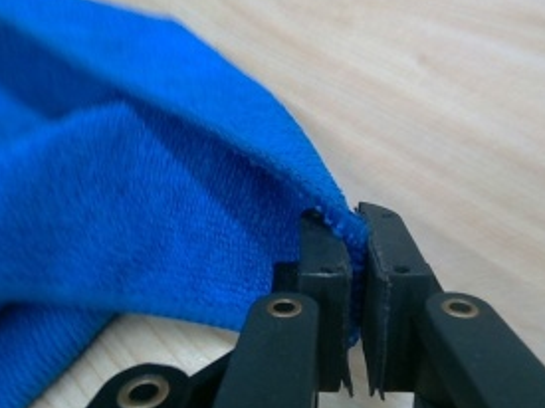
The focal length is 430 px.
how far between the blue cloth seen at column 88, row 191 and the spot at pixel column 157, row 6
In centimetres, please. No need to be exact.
16 centimetres
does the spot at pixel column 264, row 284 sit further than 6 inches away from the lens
No
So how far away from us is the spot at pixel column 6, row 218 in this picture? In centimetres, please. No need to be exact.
11 centimetres
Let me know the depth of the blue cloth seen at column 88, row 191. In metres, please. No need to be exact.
0.12 metres
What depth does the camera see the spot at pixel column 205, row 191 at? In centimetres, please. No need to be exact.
13 centimetres
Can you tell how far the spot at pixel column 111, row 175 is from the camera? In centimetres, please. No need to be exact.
13 centimetres
